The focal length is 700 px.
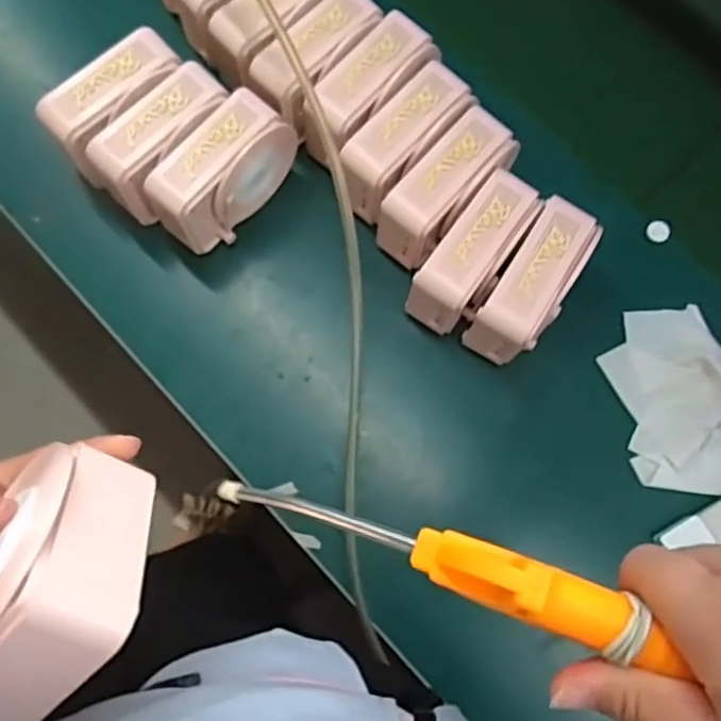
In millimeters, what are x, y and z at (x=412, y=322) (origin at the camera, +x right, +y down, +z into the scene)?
(47, -34, 635)

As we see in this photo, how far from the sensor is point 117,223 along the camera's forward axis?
668 mm

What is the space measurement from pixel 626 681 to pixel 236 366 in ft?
1.558

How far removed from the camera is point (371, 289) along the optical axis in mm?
640

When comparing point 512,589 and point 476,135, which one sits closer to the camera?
point 512,589

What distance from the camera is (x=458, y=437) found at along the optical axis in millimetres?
626

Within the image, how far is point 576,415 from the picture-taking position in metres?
0.624

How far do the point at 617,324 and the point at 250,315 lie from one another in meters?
0.337

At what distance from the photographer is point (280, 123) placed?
58.7 cm

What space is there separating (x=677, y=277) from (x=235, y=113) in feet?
1.395

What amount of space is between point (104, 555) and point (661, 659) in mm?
216

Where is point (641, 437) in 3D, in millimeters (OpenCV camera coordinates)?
(245, 67, 610)

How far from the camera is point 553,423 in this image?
2.049 feet

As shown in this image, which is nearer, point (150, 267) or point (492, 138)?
point (492, 138)

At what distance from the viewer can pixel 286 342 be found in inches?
25.23

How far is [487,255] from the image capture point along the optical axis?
0.555m

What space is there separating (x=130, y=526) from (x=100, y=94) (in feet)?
1.359

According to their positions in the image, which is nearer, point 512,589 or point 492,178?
point 512,589

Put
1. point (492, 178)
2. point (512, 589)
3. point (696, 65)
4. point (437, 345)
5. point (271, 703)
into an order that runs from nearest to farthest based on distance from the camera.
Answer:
point (512, 589) < point (271, 703) < point (492, 178) < point (437, 345) < point (696, 65)

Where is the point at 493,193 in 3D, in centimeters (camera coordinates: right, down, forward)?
(10.7, -13.5, 56.4)

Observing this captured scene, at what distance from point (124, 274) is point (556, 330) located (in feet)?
1.326

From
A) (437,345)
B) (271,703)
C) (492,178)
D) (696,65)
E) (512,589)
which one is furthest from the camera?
(696,65)

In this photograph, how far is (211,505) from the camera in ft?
4.094
